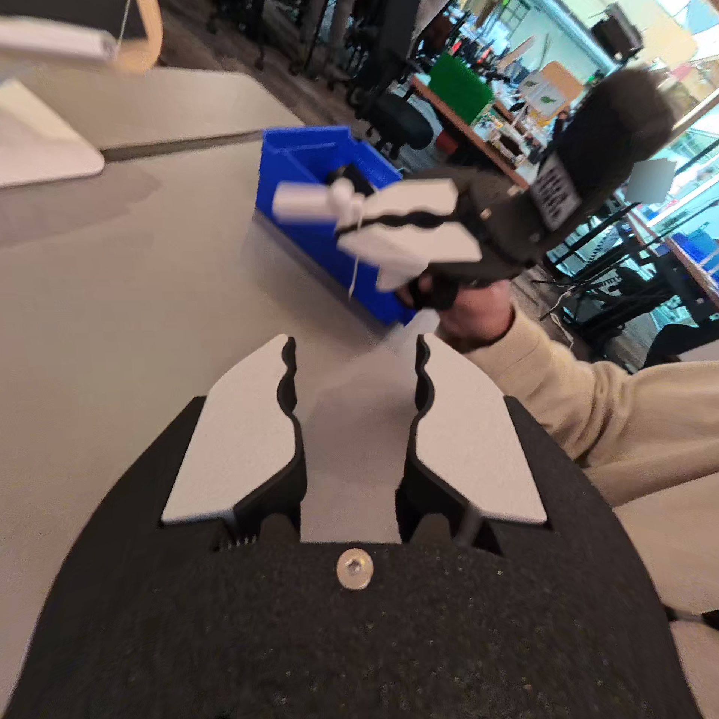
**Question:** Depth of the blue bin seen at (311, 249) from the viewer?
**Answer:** 43.8 cm

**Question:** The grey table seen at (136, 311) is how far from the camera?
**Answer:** 28.5 cm

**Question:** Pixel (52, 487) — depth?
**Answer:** 20.0 cm

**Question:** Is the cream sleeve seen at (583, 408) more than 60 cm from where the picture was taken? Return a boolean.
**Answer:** false

